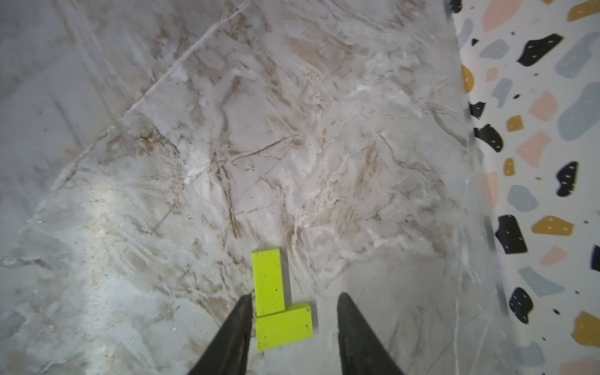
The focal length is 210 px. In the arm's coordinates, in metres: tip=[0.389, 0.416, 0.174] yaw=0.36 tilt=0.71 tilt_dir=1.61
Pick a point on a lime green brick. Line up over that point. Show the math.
Lime green brick: pixel (282, 328)
Spot straight below the gripper: (263, 263)
Gap right in the image ≈ 0.023 m
Gap up in the image ≈ -0.062 m
Image right, in the arm's axes = (cos(yaw), sin(yaw)) = (cos(0.36), sin(0.36)) = (0.936, 0.352)
Image up, in the arm's axes = (-sin(yaw), cos(yaw)) = (-0.352, 0.936)
Move = gap right × image right + gap up × image up = 0.023 × (0.936, 0.352) + (-0.062) × (-0.352, 0.936) = (0.043, -0.050) m
Target = tip + move = (0.389, 0.416) + (0.043, -0.050) = (0.432, 0.366) m
Length of the move = √(0.043² + (-0.050)²) = 0.066 m
Lined up to begin with (within 0.02 m)? 0.066 ≥ 0.02, so no
